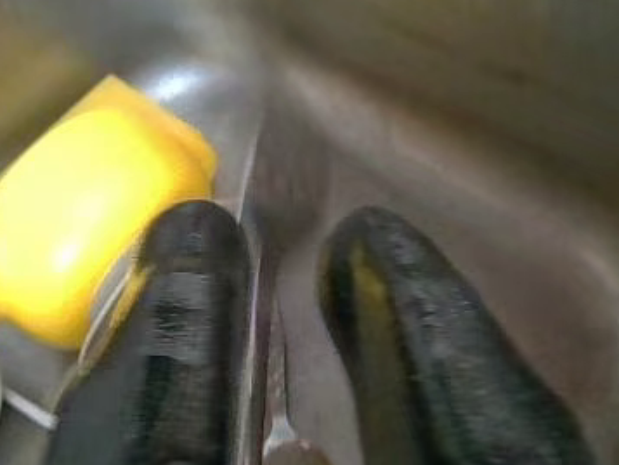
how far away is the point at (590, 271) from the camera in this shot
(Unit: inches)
12.0 inches.
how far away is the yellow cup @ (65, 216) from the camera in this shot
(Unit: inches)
9.7 inches.
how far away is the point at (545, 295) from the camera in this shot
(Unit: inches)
12.1 inches.
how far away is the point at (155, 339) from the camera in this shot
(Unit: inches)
2.6 inches.
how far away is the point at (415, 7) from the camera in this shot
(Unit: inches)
11.7 inches.
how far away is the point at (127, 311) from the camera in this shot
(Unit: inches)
2.9 inches.
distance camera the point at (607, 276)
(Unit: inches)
11.9 inches.
